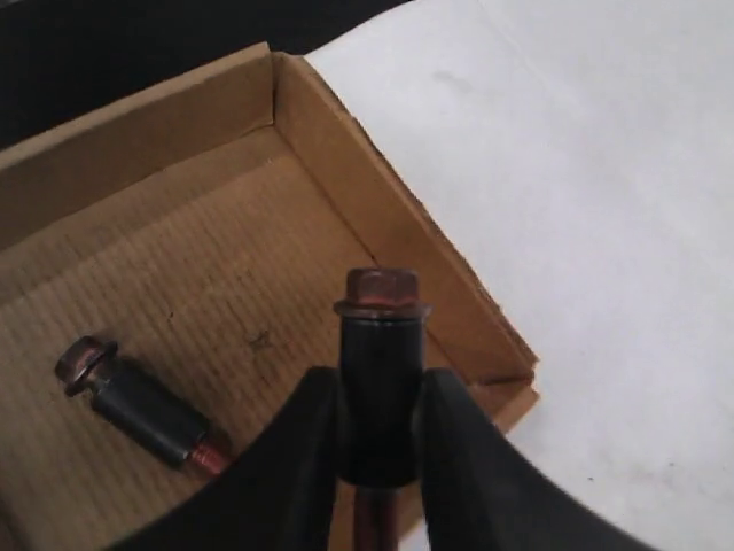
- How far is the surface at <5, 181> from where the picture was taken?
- About 0.177 m.
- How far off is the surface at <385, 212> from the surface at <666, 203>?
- About 0.161 m.
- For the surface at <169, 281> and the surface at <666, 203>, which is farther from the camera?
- Looks like the surface at <666, 203>.
